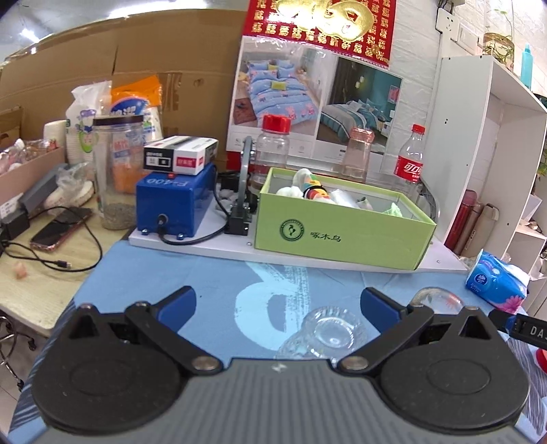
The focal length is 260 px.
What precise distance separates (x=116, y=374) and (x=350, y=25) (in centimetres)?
69.3

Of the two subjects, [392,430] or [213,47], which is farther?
[213,47]

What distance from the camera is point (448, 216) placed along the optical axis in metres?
0.511

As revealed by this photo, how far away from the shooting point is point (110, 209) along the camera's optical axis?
1.219ft

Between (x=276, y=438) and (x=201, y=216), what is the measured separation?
1.353 ft

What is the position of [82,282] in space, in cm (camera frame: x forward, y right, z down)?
(26.3, -27.1, 7.6)

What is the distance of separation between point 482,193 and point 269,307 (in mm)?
846

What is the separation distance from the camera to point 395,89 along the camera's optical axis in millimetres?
533

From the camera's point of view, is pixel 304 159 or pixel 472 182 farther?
pixel 472 182

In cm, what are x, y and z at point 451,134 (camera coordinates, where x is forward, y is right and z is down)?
(49.3, 41.7, -22.9)

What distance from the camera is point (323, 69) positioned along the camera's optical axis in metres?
0.499

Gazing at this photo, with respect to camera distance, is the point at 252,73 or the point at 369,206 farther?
the point at 252,73

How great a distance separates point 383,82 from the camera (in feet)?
1.717

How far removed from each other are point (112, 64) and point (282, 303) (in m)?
0.670

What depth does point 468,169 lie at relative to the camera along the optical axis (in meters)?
0.443

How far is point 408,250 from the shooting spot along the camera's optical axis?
369 millimetres

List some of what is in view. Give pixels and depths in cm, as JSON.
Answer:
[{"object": "striped plush toy", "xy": [316, 193], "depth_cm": 40.4}, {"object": "blue machine", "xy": [174, 201], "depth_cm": 34.8}, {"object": "green cardboard box", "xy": [341, 236], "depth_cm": 36.3}]

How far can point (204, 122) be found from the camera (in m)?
0.543
